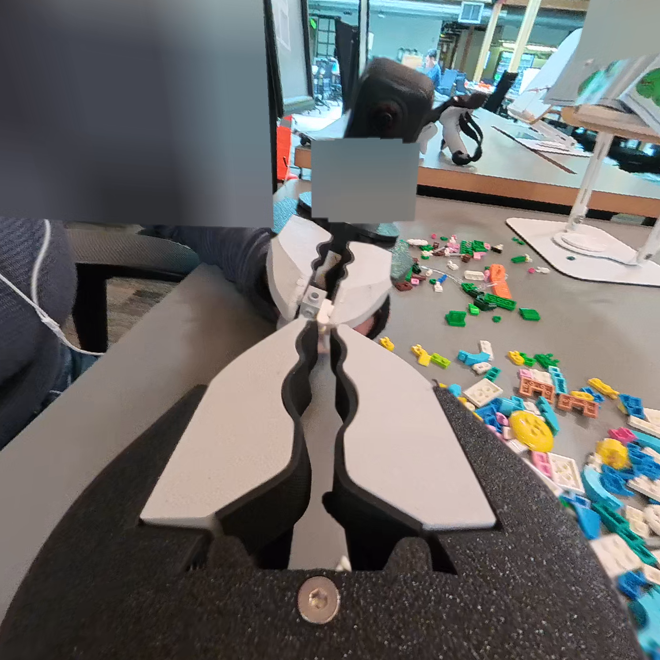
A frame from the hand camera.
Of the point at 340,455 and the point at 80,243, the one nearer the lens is the point at 340,455.
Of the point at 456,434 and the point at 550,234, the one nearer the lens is the point at 456,434.
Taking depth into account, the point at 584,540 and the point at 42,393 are 37.5 cm apart.
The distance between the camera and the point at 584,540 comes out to 5.9 cm.
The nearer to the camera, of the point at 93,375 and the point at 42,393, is the point at 93,375.
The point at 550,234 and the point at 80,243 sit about 68.7 cm from each other.
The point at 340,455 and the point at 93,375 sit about 24.8 cm from each other.
